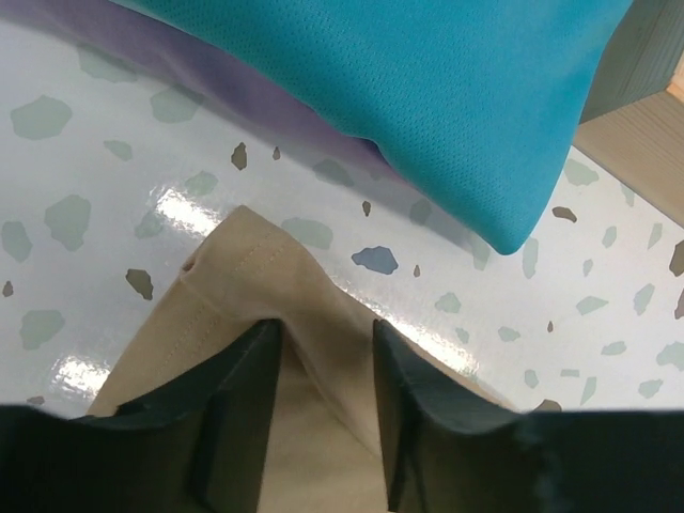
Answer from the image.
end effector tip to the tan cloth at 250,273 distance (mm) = 34
